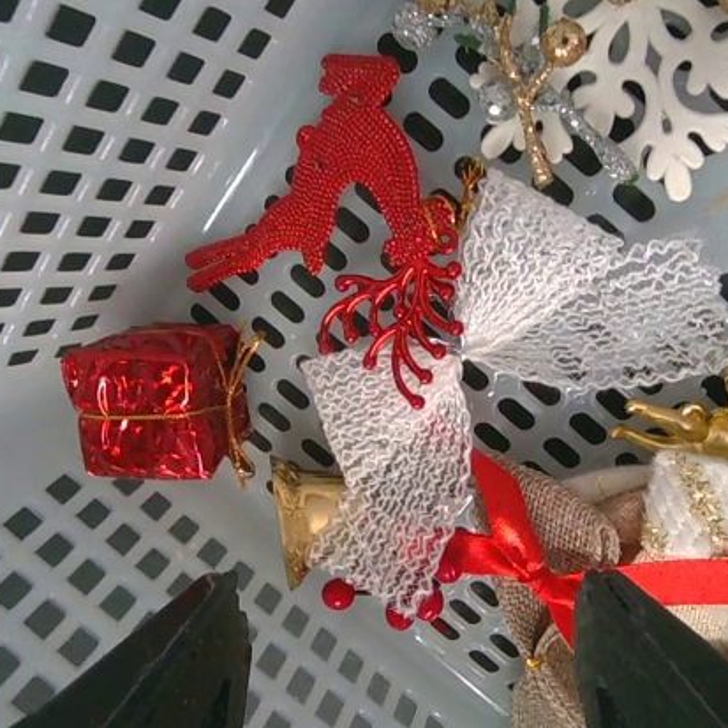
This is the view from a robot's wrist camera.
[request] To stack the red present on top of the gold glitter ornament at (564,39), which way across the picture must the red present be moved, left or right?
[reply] right
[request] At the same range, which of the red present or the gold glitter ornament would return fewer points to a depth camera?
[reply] the gold glitter ornament
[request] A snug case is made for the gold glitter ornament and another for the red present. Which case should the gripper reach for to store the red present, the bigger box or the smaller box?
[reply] the bigger box
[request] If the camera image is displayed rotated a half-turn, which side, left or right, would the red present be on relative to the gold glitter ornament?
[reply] right
